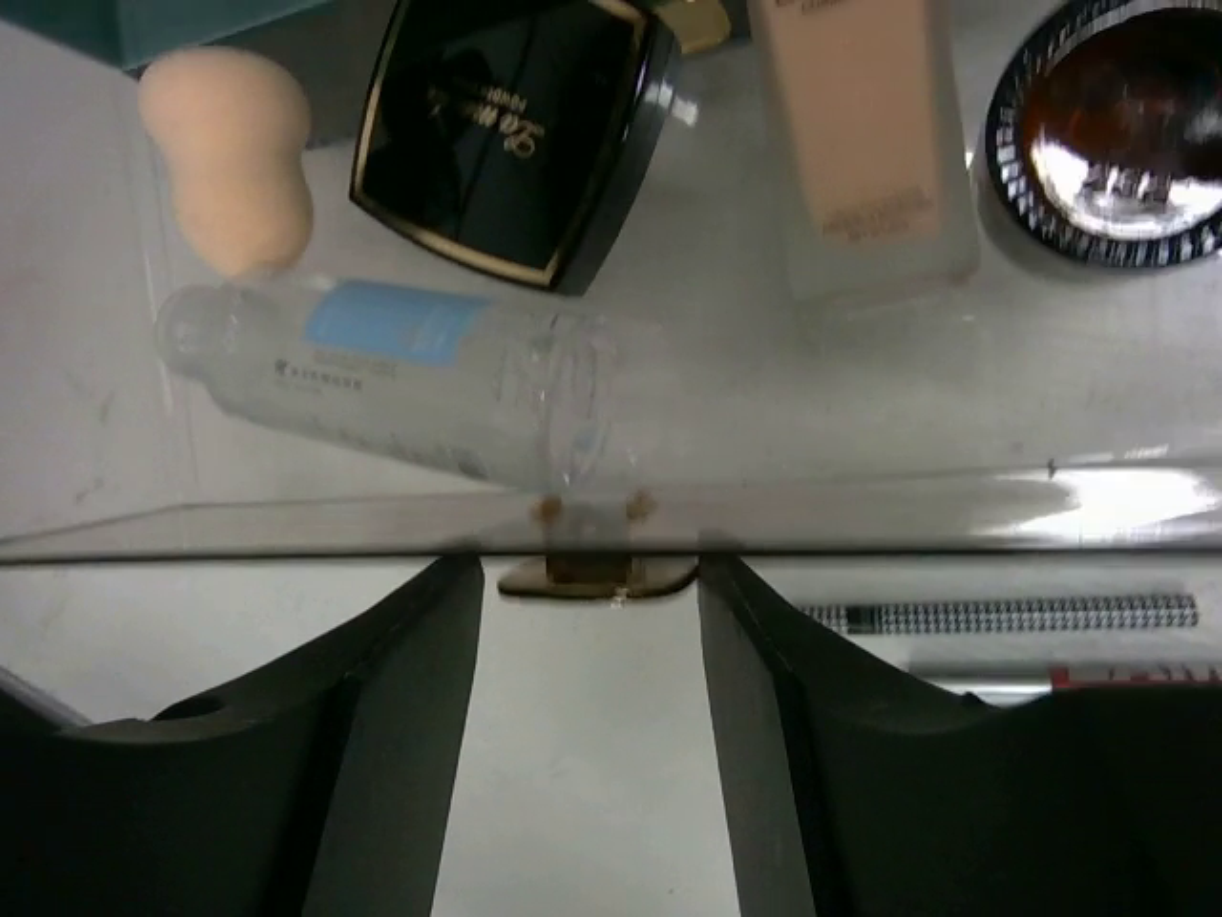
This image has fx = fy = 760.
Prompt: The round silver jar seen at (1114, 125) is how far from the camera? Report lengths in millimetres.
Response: 119 mm

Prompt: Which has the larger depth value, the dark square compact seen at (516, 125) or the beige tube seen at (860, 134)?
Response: The dark square compact

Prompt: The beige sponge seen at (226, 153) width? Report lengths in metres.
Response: 0.035 m

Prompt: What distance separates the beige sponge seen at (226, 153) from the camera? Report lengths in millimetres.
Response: 178 mm

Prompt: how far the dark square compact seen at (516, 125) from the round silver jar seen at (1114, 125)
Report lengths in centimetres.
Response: 11.3 cm

